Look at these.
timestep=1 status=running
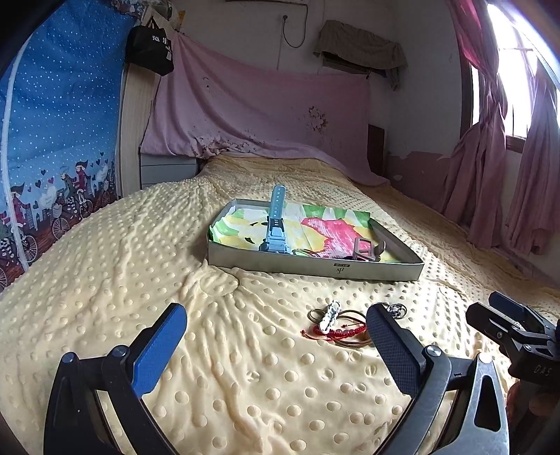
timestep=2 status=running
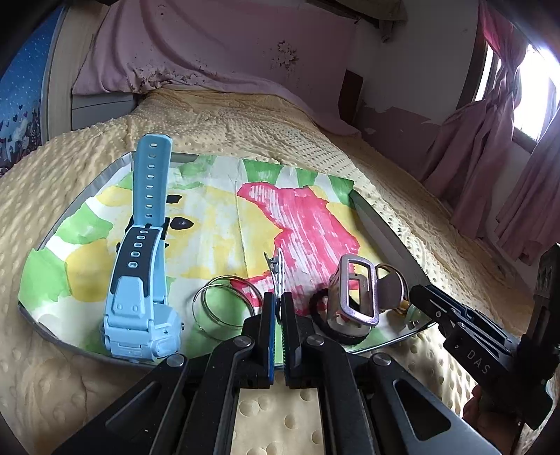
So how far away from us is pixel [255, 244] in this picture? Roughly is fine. I'd estimate 20 cm.
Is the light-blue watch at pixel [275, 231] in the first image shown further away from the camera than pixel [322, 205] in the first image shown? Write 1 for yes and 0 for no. 0
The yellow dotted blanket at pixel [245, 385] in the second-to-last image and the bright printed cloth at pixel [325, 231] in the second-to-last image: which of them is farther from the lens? The bright printed cloth is more distant.
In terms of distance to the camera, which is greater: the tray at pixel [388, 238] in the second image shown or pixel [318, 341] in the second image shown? The tray at pixel [388, 238] in the second image shown is the more distant one.
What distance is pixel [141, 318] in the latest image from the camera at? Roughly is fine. Depth: 7 cm.
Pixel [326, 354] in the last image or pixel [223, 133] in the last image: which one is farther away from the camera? That would be pixel [223, 133] in the last image.
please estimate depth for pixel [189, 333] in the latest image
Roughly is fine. I'd say 12 cm.
